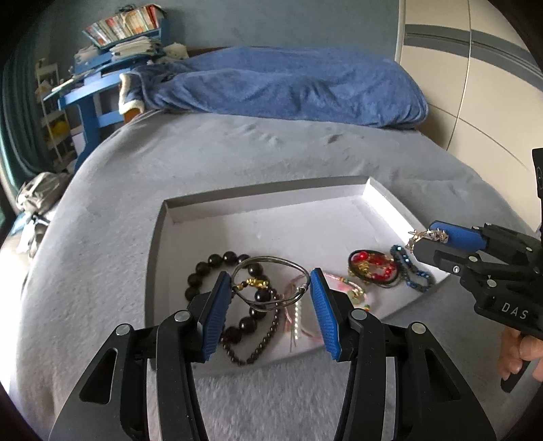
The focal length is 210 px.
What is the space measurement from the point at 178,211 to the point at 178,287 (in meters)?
0.095

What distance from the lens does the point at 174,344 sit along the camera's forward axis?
5.8 centimetres

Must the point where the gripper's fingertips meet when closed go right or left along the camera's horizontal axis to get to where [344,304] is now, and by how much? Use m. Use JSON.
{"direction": "right", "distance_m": 0.032}

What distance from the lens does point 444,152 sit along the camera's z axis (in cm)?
61.1

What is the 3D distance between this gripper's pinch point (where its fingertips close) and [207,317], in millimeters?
60

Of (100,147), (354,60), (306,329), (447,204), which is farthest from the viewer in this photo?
(354,60)

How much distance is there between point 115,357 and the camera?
50 millimetres

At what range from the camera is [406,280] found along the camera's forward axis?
0.616 feet

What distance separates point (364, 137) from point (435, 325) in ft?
1.941

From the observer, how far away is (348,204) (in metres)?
0.284

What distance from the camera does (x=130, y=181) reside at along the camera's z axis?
1.007ft

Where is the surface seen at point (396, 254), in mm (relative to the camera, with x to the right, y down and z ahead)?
(146, 35, 211)

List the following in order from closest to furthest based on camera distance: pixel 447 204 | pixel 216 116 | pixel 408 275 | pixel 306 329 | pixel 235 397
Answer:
1. pixel 235 397
2. pixel 306 329
3. pixel 408 275
4. pixel 447 204
5. pixel 216 116

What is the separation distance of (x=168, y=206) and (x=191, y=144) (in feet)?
0.919

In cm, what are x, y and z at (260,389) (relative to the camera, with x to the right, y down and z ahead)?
(-0.8, 12.1, 11.8)

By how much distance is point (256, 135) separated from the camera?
0.486 metres

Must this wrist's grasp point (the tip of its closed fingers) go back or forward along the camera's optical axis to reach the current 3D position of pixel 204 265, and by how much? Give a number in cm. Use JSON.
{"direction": "forward", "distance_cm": 5.5}

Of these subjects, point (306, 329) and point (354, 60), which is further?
point (354, 60)

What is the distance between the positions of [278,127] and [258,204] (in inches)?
16.12

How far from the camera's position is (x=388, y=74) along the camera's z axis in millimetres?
660

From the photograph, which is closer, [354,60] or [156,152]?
[156,152]

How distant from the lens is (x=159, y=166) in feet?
1.169

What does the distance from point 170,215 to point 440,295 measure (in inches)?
13.23

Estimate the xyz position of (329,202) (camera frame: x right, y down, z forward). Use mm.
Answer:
(80, -30, 285)

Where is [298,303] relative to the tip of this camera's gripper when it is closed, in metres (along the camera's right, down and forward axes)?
(0.023, 0.033, 0.039)

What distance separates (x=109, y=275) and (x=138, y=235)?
6.6 cm

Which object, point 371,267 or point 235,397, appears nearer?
point 235,397
